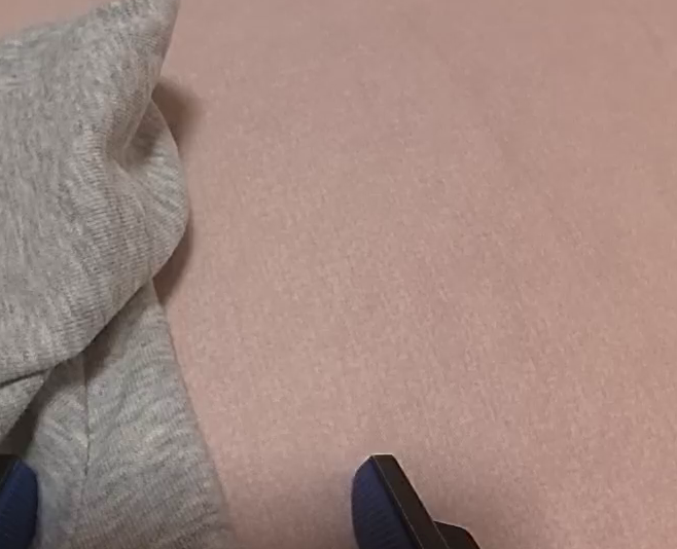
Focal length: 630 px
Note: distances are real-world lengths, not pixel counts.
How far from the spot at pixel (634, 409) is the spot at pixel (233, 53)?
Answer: approx. 16.0cm
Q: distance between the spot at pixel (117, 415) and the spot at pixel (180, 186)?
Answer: approx. 5.5cm
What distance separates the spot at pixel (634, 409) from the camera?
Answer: approx. 12.1cm
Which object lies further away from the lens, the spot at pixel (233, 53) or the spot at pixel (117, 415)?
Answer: the spot at pixel (233, 53)
